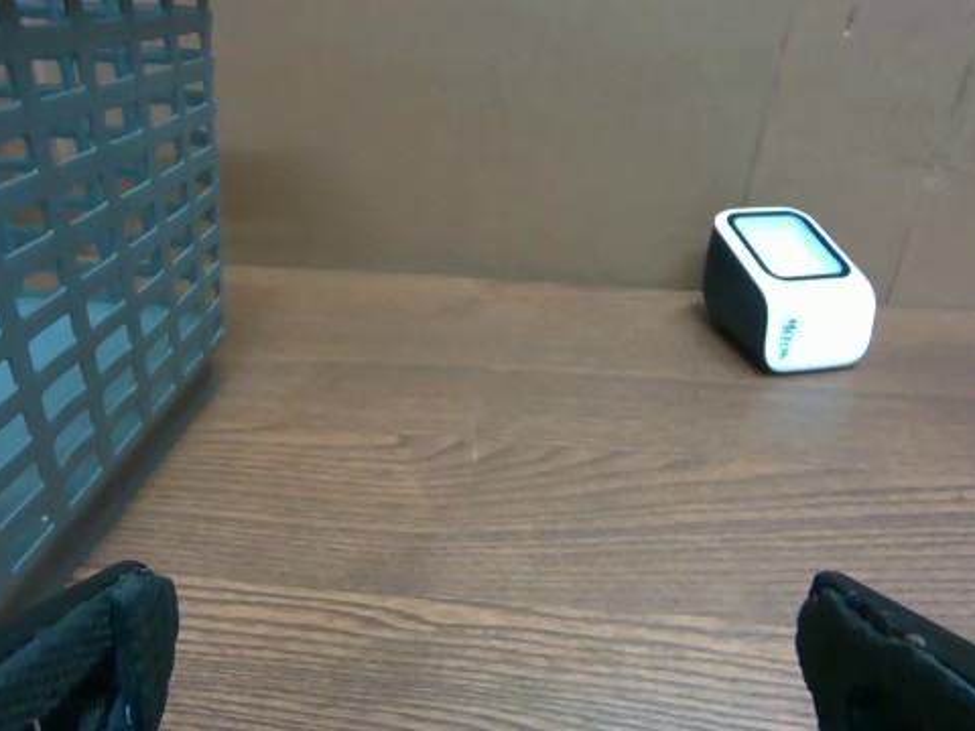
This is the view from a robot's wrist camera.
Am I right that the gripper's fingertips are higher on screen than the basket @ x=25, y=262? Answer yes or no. No
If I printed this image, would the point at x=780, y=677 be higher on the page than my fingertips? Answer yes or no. No
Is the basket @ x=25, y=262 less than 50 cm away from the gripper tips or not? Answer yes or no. Yes
